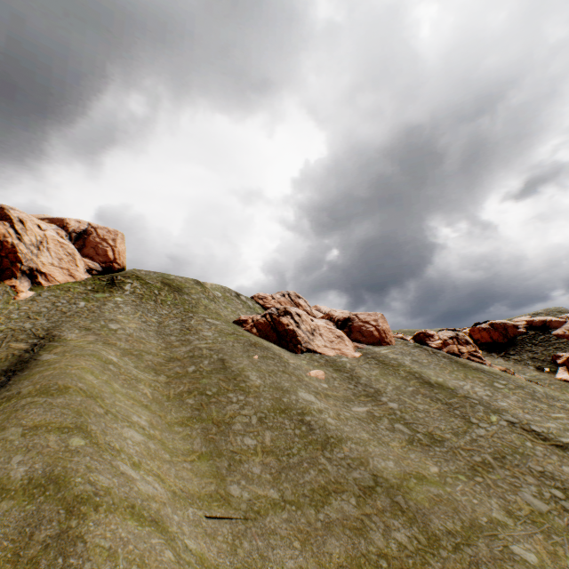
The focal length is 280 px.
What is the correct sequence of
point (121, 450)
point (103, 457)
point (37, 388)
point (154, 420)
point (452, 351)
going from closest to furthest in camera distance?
point (103, 457) → point (121, 450) → point (37, 388) → point (154, 420) → point (452, 351)

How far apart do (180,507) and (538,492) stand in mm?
21352

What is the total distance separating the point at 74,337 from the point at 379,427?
1102 inches

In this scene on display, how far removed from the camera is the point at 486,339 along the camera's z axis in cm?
5456

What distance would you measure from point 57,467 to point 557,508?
84.9 feet

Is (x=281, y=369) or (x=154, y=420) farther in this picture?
(x=281, y=369)

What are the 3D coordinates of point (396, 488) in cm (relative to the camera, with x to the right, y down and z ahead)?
(649, 1178, 1642)

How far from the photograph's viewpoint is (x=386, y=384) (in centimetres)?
3036

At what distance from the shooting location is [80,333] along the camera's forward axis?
27.2 m

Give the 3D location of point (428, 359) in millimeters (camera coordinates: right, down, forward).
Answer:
(19178, 10034, 38000)

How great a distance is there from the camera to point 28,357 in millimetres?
20562

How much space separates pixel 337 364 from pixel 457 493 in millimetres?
18204

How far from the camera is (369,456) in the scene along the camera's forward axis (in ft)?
61.1

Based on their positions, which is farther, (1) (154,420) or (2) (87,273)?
(2) (87,273)

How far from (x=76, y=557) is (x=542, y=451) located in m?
28.8

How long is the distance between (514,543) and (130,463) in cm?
1907

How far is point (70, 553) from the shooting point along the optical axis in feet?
26.1

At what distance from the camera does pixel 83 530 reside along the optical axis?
8508 mm

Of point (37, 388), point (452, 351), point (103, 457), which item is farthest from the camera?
point (452, 351)

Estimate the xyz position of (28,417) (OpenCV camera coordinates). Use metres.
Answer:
(-11.09, 5.75, 12.30)

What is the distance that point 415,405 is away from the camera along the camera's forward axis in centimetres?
2656

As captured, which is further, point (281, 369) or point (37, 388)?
point (281, 369)

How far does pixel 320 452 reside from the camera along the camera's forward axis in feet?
59.8
